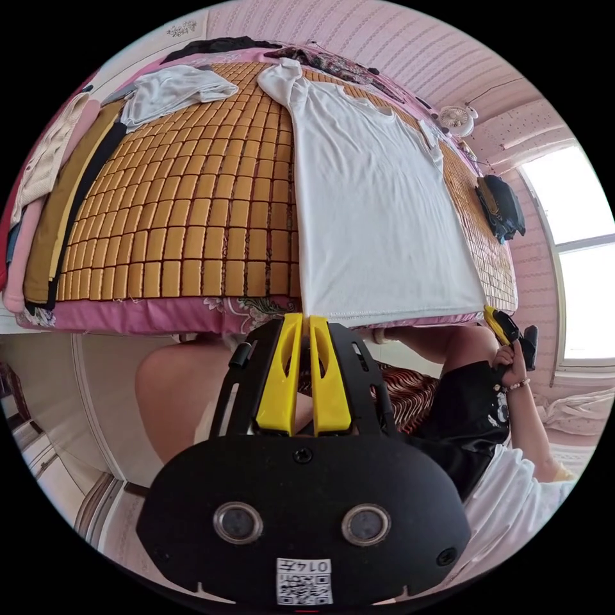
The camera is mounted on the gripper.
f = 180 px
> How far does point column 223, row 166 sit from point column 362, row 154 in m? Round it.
0.25 m
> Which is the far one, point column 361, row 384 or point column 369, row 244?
point column 369, row 244
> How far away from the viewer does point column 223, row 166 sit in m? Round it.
0.17 m
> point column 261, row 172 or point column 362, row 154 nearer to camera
point column 261, row 172
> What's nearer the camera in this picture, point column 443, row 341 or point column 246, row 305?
point column 246, row 305
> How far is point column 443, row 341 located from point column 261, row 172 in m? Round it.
0.62 m
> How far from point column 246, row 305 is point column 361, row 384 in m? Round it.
0.15 m
